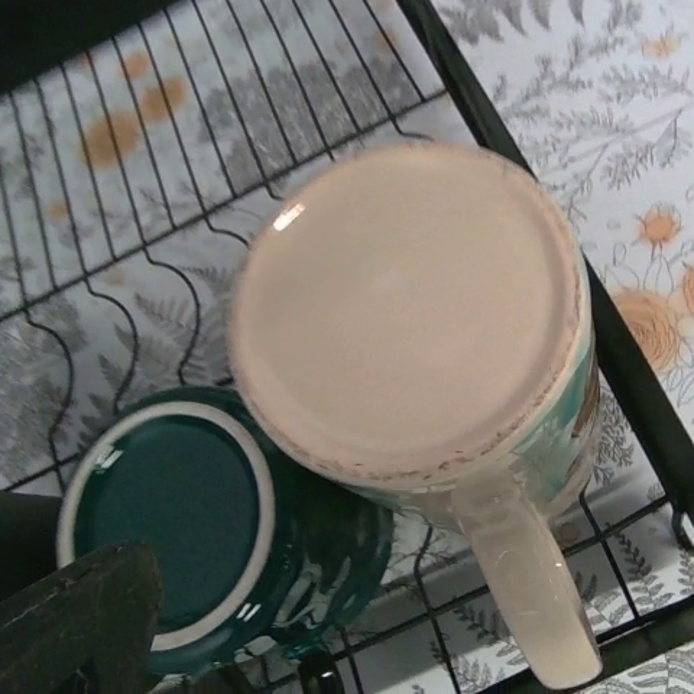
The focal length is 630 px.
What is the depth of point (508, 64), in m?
0.34
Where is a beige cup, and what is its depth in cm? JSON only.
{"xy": [412, 331], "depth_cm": 12.0}
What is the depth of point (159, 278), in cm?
33.7
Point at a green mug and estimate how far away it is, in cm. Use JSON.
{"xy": [268, 541], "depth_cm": 16.9}
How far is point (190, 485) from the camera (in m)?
0.18
